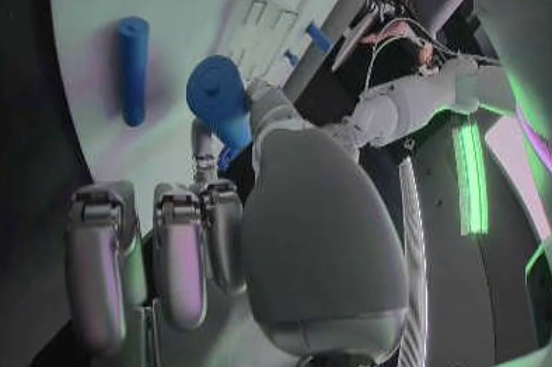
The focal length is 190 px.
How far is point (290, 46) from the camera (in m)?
0.259
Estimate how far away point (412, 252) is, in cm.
168.0
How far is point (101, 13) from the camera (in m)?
0.056
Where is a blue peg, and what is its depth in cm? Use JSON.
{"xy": [132, 69], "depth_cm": 7.2}
